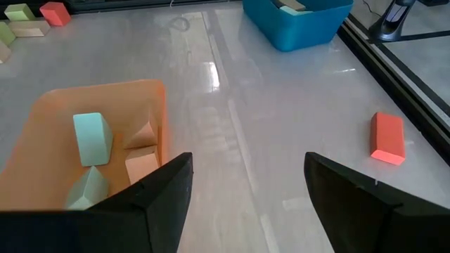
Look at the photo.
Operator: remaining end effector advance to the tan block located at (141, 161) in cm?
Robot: Around 10.2 cm.
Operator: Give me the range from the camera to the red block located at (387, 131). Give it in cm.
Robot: Around 26.4 cm.
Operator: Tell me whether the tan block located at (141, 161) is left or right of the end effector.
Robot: Left.
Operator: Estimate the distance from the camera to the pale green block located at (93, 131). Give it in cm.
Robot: Around 24.5 cm.
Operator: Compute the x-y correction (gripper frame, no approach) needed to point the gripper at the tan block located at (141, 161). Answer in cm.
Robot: Left: 9.3 cm and down: 5.6 cm.
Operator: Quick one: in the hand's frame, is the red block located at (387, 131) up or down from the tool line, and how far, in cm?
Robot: Down: 4.2 cm.
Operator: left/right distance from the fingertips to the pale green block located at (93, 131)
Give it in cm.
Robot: Left: 15.3 cm.
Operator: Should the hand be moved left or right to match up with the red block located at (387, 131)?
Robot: Right.
